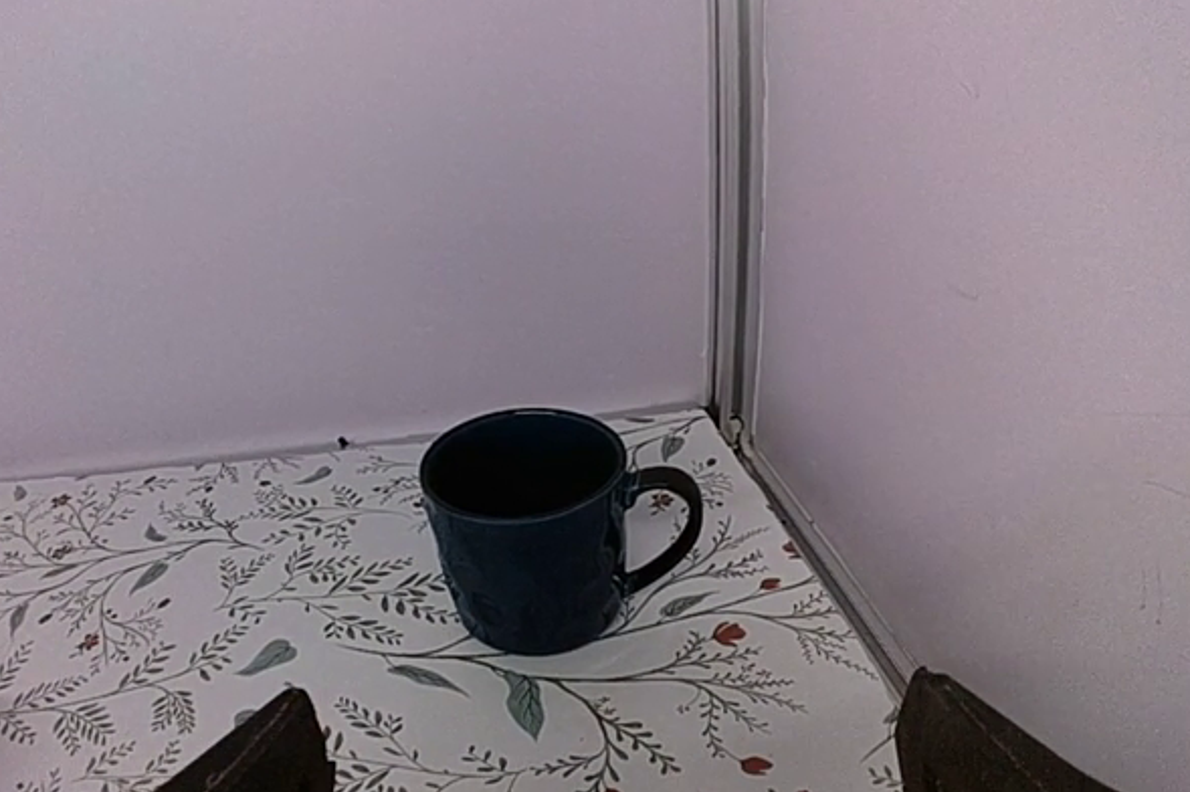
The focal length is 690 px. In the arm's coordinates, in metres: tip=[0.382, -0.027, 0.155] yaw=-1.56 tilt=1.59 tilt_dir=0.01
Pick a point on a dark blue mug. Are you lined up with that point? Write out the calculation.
Dark blue mug: at (544, 528)
Where the gripper would land, going straight down: below the picture
Gap right in the picture ≈ -0.027 m
Gap up in the picture ≈ 0.146 m
Picture right, in the arm's axes = (cos(yaw), sin(yaw)) = (cos(-1.56), sin(-1.56)) = (0.011, -1.000)
Picture up, in the arm's axes = (-sin(yaw), cos(yaw)) = (1.000, 0.011)
Move = gap right * picture right + gap up * picture up = -0.027 * (0.011, -1.000) + 0.146 * (1.000, 0.011) = (0.146, 0.029) m
Target = tip + move = (0.382, -0.027) + (0.146, 0.029) = (0.528, 0.002) m
Length of the move = sqrt(0.146^2 + 0.029^2) = 0.149 m
Lined up (within 0.02 m)? 0.149 >= 0.02, so no
